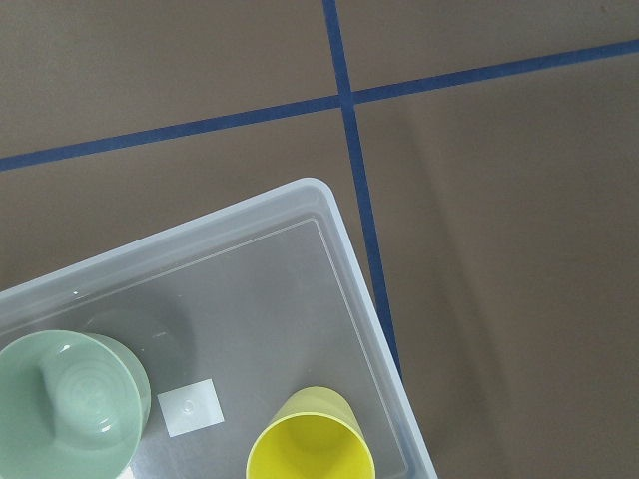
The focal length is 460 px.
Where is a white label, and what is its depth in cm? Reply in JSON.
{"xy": [190, 407], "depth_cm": 36.3}
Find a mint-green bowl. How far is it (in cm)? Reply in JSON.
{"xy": [71, 399], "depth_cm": 36.1}
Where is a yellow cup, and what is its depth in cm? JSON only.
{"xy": [312, 439], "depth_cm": 35.1}
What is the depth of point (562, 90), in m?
0.353
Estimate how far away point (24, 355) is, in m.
0.343
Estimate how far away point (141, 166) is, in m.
0.364
